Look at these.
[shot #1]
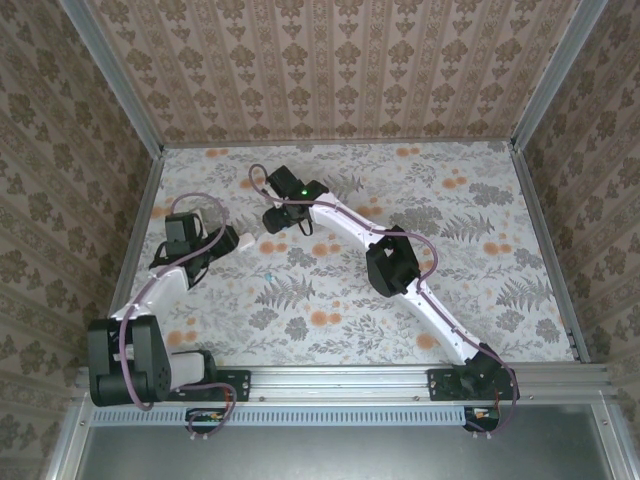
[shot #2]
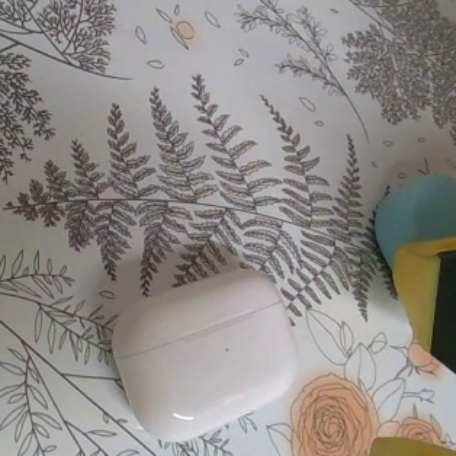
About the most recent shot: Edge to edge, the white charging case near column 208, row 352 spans 2.3 inches.
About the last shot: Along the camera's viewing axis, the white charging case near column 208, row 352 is 6.7 inches out.
